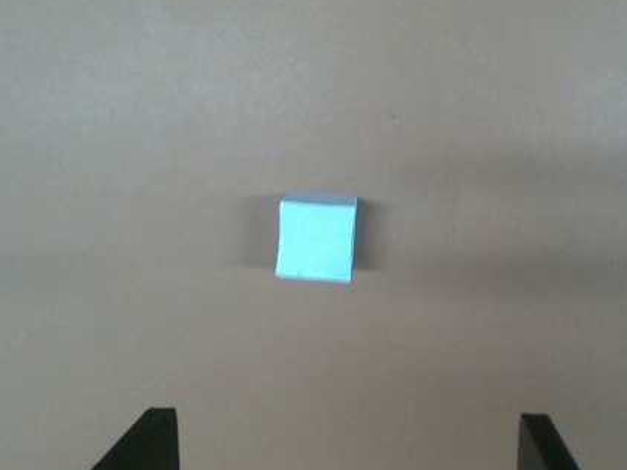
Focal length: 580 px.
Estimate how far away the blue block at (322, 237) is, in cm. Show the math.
Real size ≈ 5.8 cm
Opposite edges: (279, 235), (354, 239)
Size in pixels = √((354 - 279)² + (239 - 235)²) = 75 px
Depth = focal length × real size / size in pixels = 580 × 5.8 / 75 = 44.9 cm
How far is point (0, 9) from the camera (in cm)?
47.1
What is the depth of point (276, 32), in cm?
48.2
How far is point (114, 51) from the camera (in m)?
0.479
